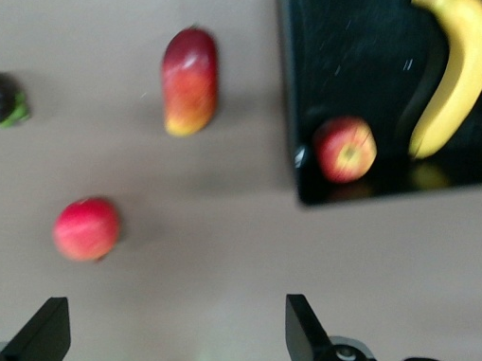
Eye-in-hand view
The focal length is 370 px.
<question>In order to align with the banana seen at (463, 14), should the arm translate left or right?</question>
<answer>Right</answer>
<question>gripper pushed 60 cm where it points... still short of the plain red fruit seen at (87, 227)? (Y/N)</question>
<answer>N</answer>
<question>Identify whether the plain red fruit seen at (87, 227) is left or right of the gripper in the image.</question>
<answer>Left</answer>
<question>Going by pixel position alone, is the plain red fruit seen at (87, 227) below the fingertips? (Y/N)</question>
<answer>N</answer>
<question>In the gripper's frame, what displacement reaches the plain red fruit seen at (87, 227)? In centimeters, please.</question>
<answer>13.3 cm left; 4.1 cm down; 28.8 cm forward</answer>
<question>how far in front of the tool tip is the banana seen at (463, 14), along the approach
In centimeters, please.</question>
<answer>24.1 cm</answer>
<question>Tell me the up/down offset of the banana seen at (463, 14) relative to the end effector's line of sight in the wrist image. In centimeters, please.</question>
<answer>20.2 cm up</answer>
